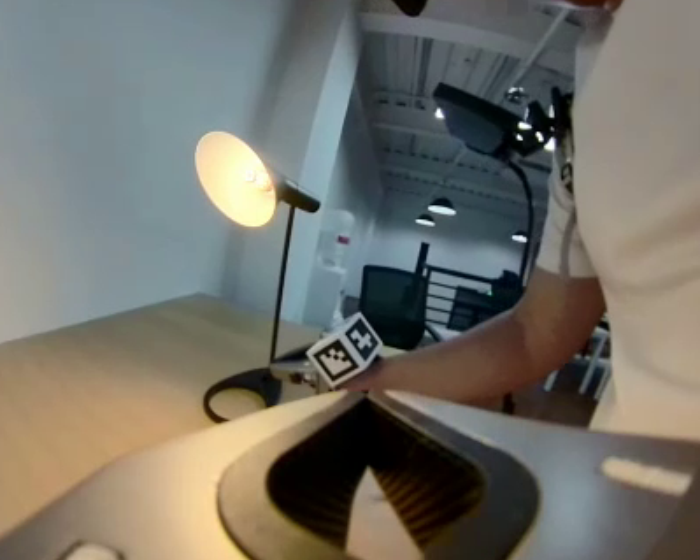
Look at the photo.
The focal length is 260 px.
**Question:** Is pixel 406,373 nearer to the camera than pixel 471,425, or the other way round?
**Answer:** pixel 471,425

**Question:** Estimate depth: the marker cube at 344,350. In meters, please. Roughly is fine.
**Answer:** 0.38

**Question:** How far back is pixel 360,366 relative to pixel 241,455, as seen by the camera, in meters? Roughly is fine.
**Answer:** 0.32

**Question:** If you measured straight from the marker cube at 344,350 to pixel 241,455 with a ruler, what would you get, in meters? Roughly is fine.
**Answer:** 0.33

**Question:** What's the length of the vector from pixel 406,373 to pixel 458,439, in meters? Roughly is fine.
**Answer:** 0.33

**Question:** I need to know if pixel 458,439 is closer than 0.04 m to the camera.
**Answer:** No

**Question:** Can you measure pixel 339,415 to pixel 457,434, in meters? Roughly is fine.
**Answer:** 0.04

